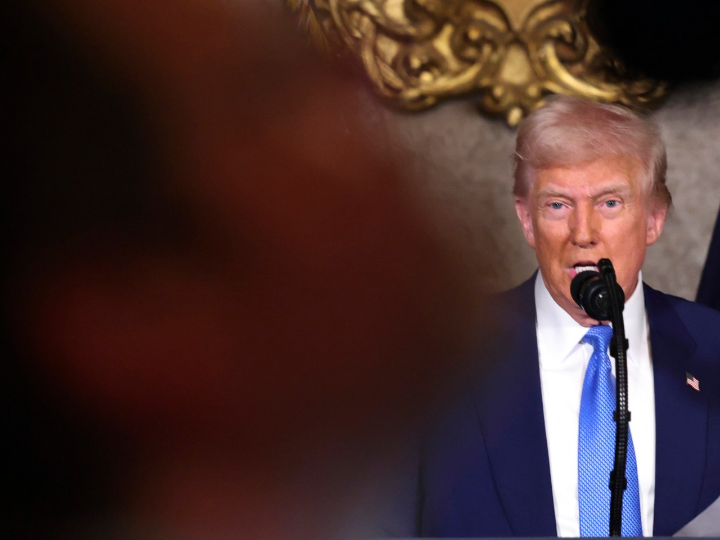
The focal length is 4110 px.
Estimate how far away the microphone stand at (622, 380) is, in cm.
436.4
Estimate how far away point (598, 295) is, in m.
4.459
